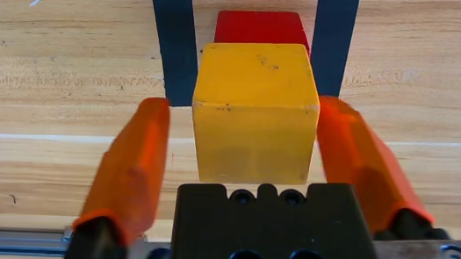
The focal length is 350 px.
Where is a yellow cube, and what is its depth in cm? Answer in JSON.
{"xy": [256, 106], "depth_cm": 11.5}
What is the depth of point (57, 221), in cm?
29.1
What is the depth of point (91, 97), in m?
0.211
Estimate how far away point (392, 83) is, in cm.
19.5
